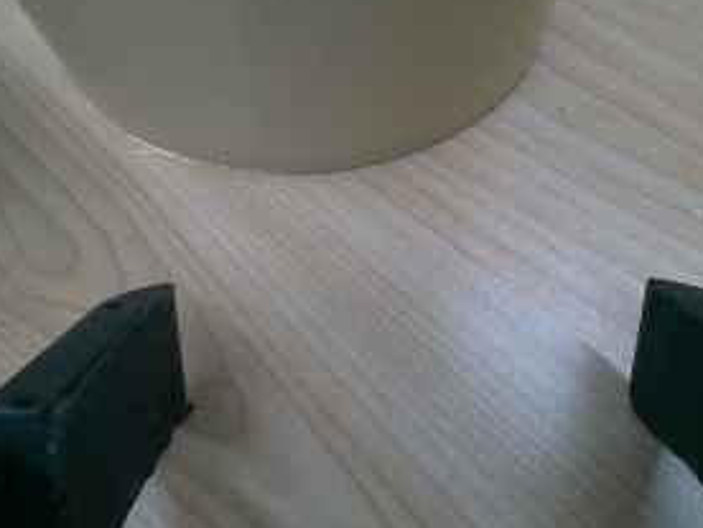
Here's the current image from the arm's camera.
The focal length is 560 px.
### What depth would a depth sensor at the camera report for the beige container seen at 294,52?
0.096 meters.

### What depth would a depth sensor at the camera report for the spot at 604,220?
0.118 meters.

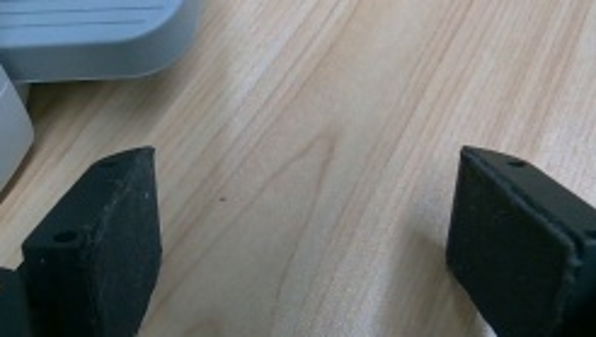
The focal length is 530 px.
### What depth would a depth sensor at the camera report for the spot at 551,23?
0.141 meters.

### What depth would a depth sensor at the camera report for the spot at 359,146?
0.120 meters.

